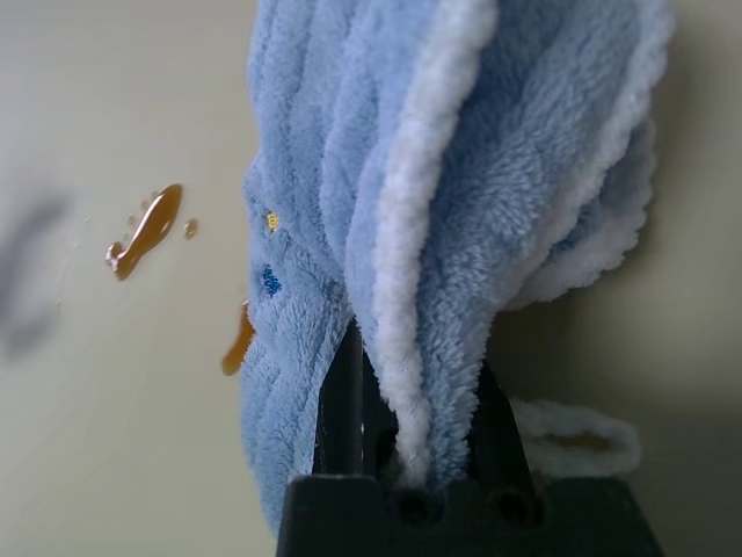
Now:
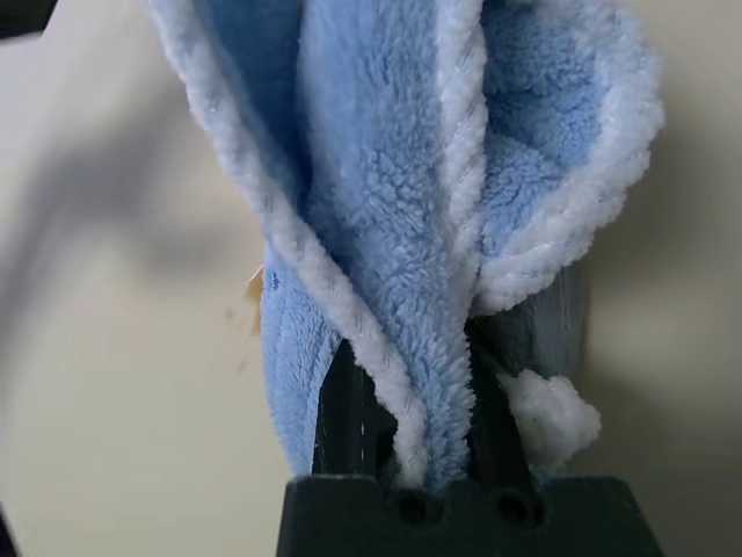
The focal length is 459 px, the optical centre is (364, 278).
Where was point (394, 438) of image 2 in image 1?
moved
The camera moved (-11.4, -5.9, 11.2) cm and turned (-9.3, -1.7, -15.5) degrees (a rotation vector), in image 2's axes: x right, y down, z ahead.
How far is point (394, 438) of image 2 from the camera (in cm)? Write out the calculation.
Same point in image 1: it moved, so can't triangulate
Depth by eye ≈ 7.1 cm
